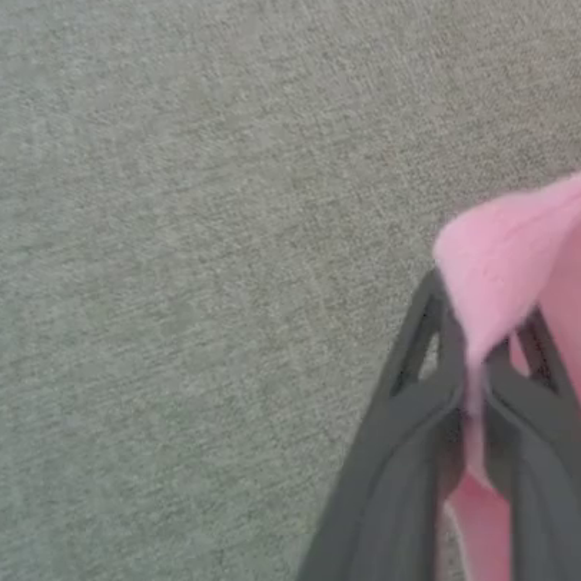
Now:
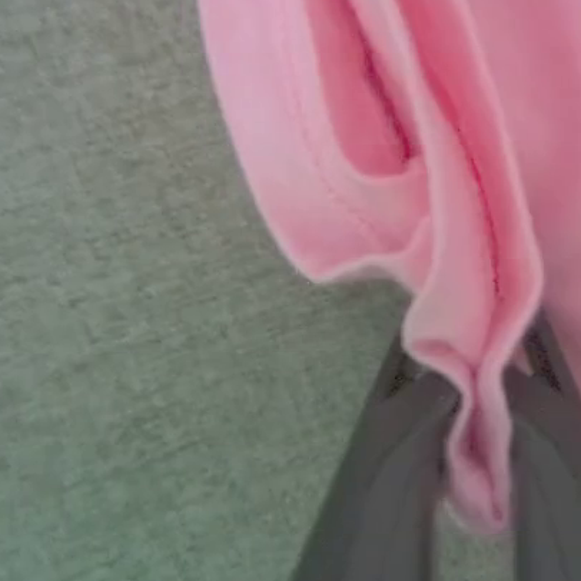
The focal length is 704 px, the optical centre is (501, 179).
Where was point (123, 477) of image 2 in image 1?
[41, 53]
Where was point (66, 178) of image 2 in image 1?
out of view
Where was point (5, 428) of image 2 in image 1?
out of view
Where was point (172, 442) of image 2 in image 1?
[70, 39]
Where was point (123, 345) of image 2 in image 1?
[54, 1]
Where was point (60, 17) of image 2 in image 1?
out of view
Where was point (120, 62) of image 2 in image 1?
out of view
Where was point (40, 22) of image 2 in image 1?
out of view
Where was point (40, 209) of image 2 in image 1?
out of view
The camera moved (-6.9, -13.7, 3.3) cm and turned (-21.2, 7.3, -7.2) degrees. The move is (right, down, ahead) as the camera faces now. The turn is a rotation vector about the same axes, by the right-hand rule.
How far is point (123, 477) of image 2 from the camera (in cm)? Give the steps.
Same point in image 1: (41, 53)
Lens distortion: too large to triangulate
Estimated depth ≈ 9.1 cm
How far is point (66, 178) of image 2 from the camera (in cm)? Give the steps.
Same point in image 1: out of view, so can't triangulate
Estimated depth ≈ 9.6 cm
